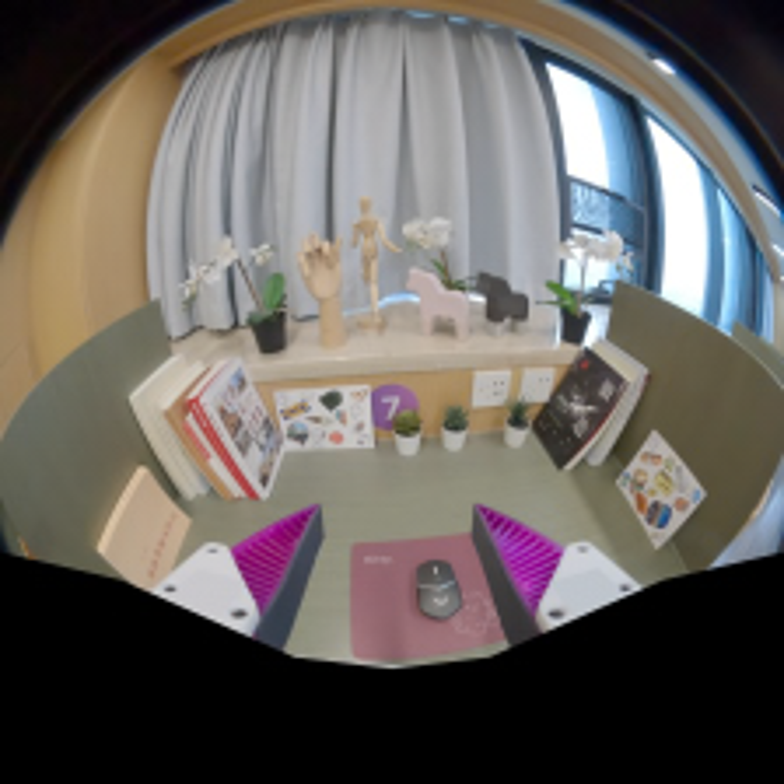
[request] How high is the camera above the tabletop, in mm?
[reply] 462 mm
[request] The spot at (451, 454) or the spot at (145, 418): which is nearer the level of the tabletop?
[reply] the spot at (451, 454)
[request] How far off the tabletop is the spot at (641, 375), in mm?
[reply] 237 mm
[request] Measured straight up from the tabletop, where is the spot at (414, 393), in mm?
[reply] 122 mm
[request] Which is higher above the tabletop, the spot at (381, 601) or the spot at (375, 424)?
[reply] the spot at (375, 424)
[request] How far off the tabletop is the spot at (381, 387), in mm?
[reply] 142 mm
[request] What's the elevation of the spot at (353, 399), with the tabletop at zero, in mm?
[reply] 120 mm
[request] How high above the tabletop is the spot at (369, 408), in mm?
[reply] 97 mm
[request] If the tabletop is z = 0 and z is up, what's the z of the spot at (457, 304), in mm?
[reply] 295 mm
